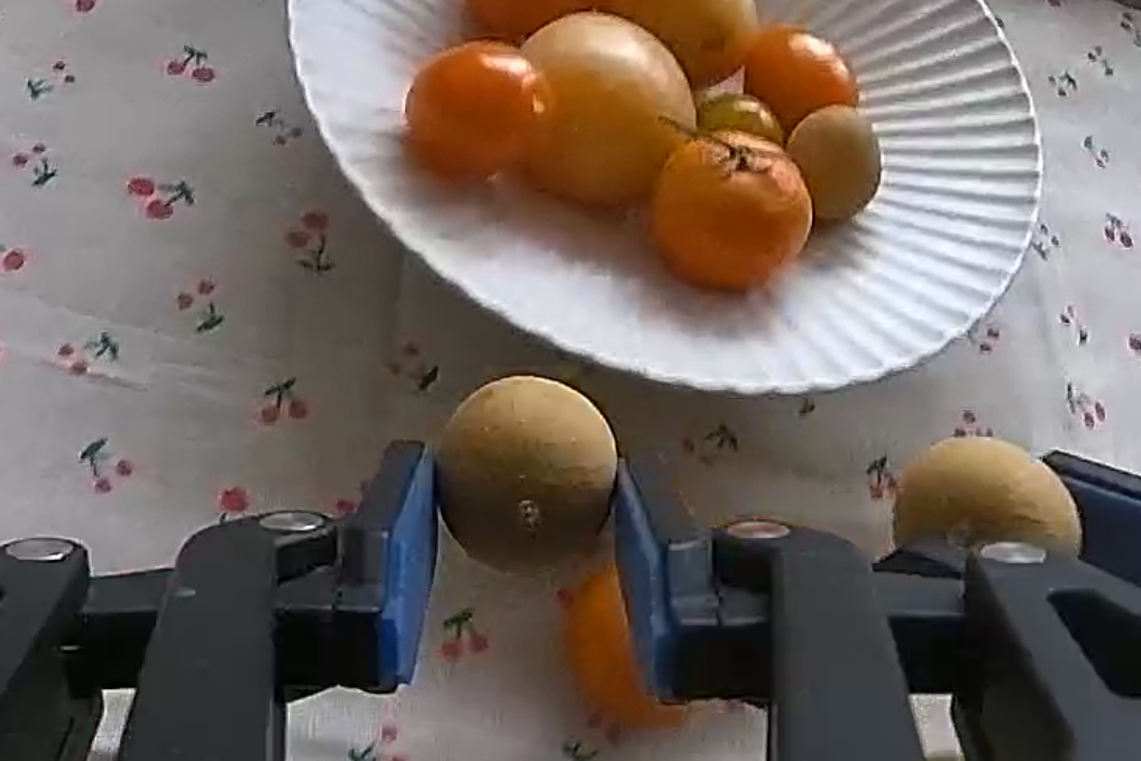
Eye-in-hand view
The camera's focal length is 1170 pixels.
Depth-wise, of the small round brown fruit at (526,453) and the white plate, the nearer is the small round brown fruit.
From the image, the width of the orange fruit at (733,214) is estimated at 3.8 cm.
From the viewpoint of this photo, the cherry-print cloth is 26.7 cm away.
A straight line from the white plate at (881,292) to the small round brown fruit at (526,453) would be 16.4 cm long.
